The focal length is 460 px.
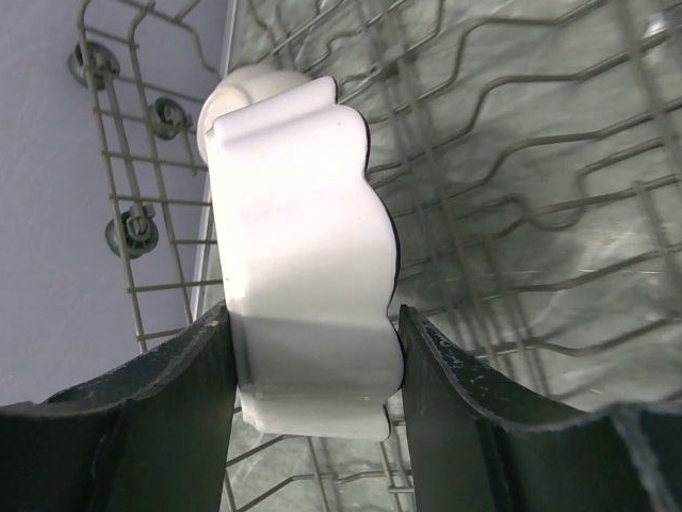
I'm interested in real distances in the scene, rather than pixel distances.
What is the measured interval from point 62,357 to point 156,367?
341mm

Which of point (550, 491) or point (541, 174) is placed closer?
point (550, 491)

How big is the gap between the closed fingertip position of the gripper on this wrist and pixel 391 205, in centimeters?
13.6

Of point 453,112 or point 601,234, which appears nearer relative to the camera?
point 601,234

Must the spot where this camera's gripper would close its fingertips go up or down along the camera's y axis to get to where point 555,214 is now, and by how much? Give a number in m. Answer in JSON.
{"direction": "up", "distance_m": 0.038}

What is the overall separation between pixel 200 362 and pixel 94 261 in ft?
1.06

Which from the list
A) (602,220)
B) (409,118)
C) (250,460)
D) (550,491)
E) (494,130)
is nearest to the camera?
(550,491)

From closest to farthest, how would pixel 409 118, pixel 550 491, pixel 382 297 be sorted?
pixel 550 491 < pixel 382 297 < pixel 409 118

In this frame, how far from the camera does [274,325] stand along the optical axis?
12.6cm

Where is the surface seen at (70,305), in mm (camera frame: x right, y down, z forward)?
(-214, 39, 363)

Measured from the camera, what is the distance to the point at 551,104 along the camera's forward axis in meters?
0.22

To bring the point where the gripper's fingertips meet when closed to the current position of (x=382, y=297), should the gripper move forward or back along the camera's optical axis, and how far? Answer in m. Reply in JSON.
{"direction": "back", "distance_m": 0.025}

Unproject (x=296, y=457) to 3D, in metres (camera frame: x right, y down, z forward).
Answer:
(-0.032, 0.143, 0.327)

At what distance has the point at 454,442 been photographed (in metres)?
0.07

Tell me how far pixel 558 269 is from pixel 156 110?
0.29 metres

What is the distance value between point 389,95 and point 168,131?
0.598ft

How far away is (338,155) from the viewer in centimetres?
13.1

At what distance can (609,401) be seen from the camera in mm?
209

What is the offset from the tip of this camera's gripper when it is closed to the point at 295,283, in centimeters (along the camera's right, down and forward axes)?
(-0.7, -1.1, -2.5)

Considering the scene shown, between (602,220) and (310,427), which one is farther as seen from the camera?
(602,220)

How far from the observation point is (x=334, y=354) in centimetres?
12.7

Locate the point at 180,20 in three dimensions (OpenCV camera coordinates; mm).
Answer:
(-120, -177, 345)

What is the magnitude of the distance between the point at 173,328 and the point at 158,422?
392mm

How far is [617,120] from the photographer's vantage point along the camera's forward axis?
0.20 meters

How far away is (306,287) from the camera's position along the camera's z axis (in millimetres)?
124

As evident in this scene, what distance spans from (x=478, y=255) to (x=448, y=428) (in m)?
0.19

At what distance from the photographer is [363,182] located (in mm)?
128
